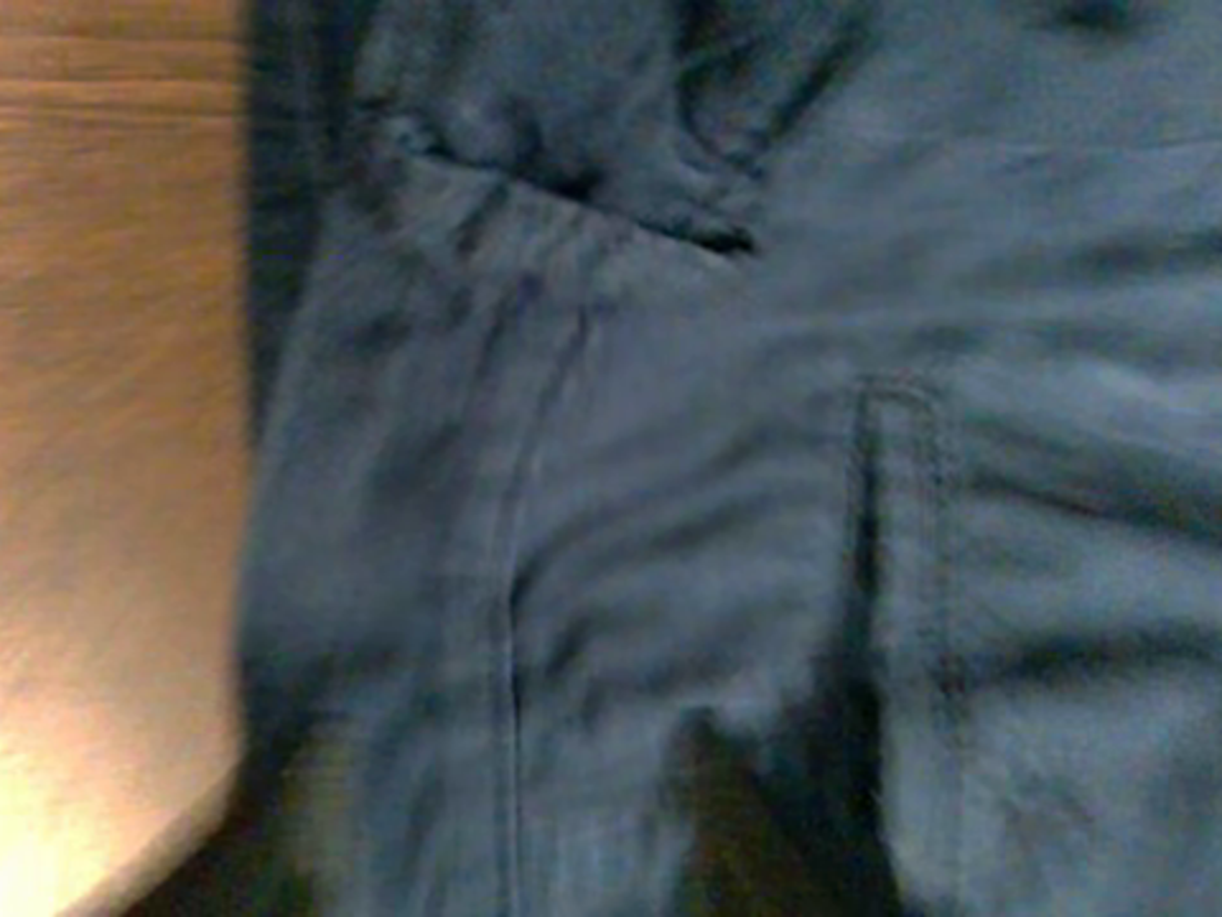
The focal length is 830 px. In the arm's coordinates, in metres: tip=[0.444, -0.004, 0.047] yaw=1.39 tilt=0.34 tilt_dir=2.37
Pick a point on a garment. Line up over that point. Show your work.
Garment: at (854, 487)
Going straight down, the gripper lands at: (459, 600)
Error right in the image: about 0.074 m
Error up in the image: about 0.019 m
Image right, in the arm's axes = (cos(yaw), sin(yaw)) = (cos(1.39), sin(1.39)) = (0.180, 0.984)
Image up, in the arm's axes = (-sin(yaw), cos(yaw)) = (-0.984, 0.180)
Move = error right * image right + error up * image up = 0.074 * (0.180, 0.984) + 0.019 * (-0.984, 0.180) = (-0.005, 0.076) m
Goal = tip + move = (0.444, -0.004) + (-0.005, 0.076) = (0.439, 0.072) m
Length of the move = sqrt((-0.005)^2 + 0.076^2) = 0.076 m
Lined up before moving (within 0.02 m)? 0.076 >= 0.02, so no
